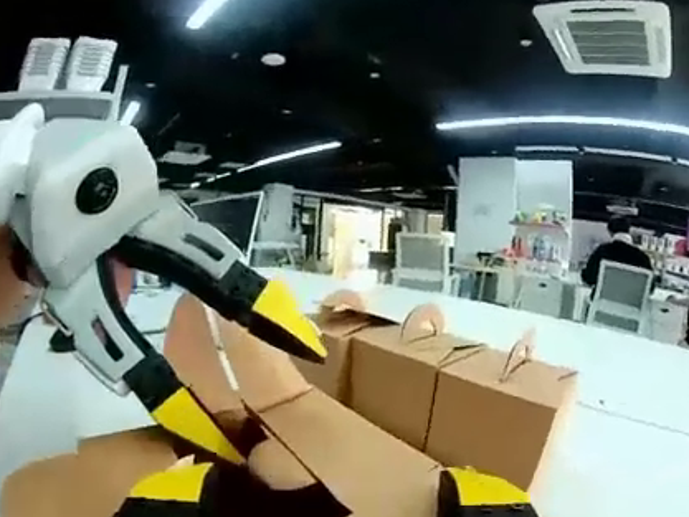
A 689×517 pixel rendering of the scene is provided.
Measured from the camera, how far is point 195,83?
3.256 meters

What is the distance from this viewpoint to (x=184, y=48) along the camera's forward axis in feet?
8.363

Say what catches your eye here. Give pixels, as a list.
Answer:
- white table [686,473]

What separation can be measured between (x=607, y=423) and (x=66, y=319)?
494 mm

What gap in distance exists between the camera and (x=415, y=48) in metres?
2.553

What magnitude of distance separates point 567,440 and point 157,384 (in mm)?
360

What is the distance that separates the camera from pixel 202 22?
2036 millimetres

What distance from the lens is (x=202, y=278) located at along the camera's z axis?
0.565 ft

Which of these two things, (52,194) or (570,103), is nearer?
(52,194)

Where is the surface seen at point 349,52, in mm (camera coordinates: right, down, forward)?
(63, -1869, 2736)

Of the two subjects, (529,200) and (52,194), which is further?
(529,200)

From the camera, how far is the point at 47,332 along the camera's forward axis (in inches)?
18.52

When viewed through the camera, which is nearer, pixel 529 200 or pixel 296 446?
pixel 296 446

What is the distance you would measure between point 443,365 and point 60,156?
27.7 cm

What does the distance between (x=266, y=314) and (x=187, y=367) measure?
62 mm

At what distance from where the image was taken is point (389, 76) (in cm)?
312.6

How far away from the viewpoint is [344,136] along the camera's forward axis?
4.754m

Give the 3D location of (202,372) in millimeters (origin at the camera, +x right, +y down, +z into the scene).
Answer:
(-83, 65, 182)
